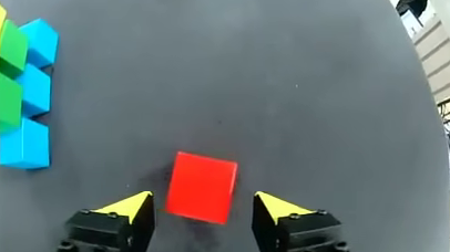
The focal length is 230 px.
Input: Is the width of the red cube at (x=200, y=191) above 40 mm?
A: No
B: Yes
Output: A
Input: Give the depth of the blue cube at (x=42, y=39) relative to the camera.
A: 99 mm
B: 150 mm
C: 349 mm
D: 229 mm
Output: B
